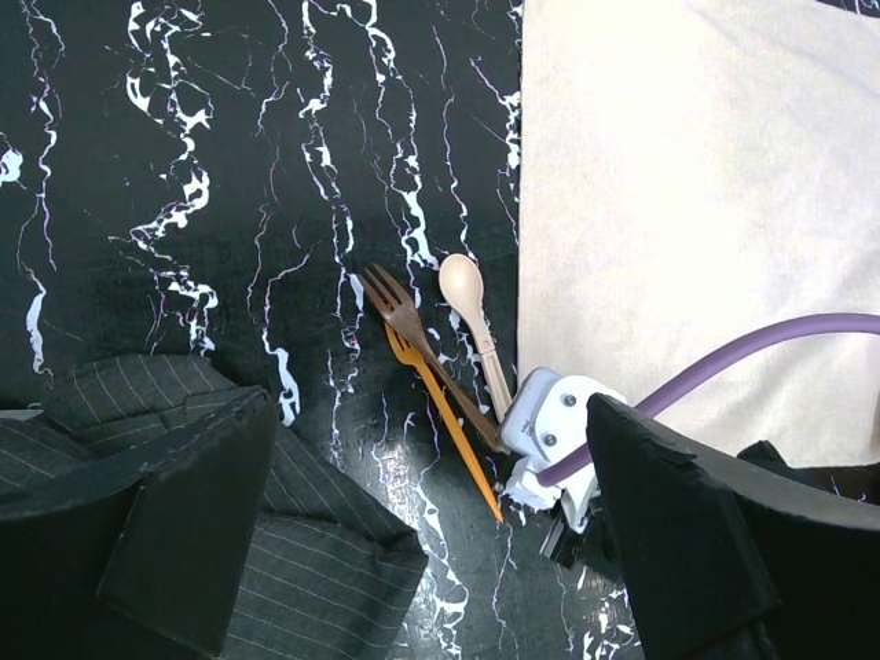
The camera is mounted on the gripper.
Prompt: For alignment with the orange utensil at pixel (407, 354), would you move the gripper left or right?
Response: left

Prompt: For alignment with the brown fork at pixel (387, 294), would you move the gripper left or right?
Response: left

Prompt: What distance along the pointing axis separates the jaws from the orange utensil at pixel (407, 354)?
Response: 15.7 centimeters

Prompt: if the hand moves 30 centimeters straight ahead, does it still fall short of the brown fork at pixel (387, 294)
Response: nope

